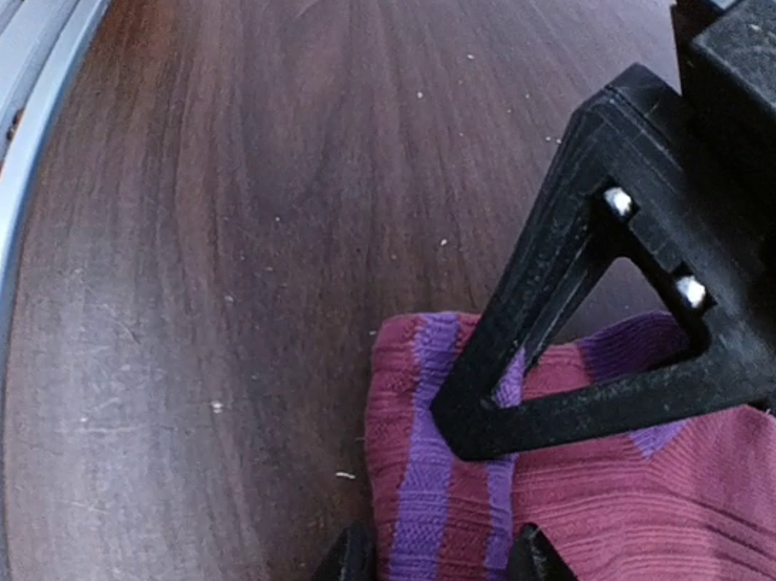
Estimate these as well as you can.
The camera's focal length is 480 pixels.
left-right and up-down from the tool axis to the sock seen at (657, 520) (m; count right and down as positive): +0.065, +0.026
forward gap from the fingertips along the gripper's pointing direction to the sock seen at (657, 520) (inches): 0.9
